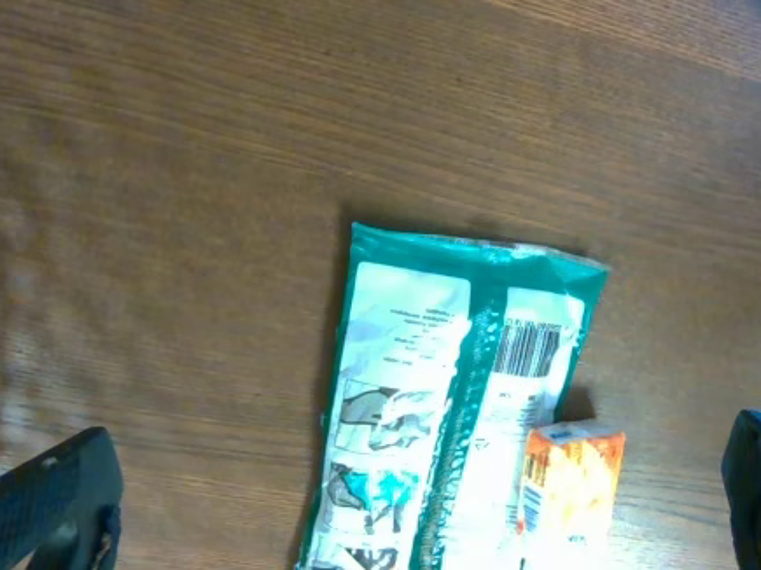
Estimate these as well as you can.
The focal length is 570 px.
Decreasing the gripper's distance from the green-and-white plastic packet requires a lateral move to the right.
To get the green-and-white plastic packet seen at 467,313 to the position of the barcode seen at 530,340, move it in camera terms 1.4 inches to the right, 0.6 inches down and 0.4 inches forward.
